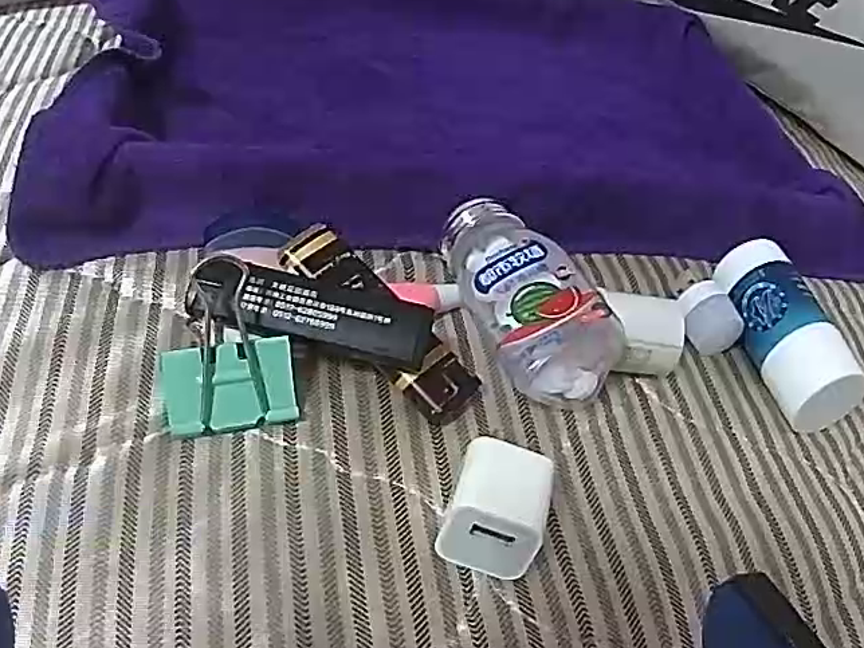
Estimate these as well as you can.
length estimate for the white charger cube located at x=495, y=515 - 38 millimetres
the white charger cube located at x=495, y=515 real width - 26 millimetres
